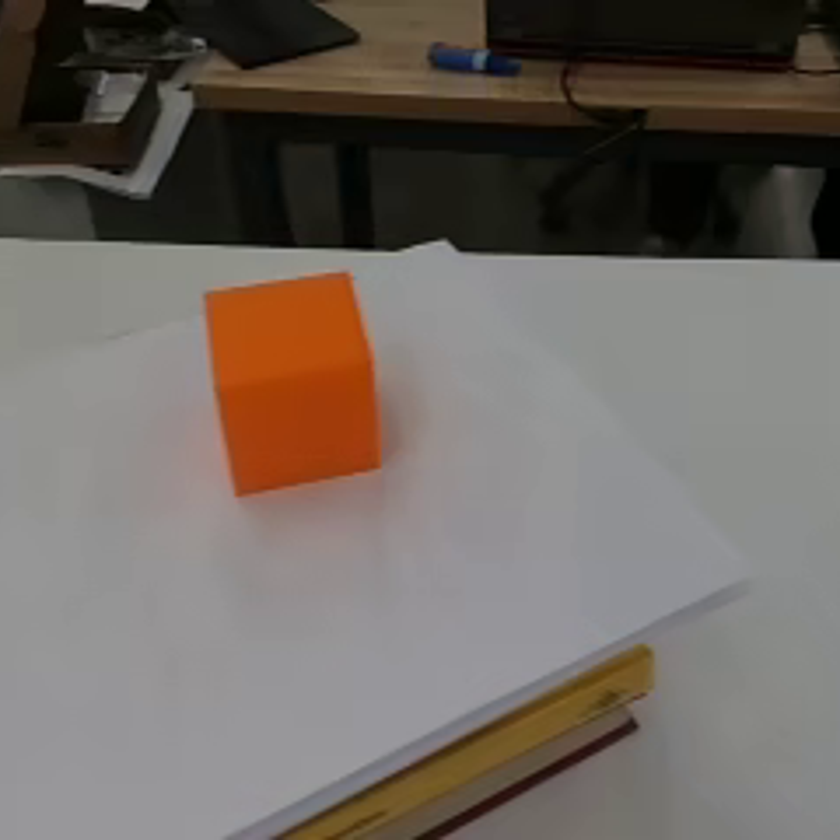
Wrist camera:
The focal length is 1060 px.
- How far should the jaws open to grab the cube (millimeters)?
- about 50 mm
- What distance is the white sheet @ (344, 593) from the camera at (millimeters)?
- about 327 mm
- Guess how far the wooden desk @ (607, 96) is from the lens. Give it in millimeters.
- about 1215 mm
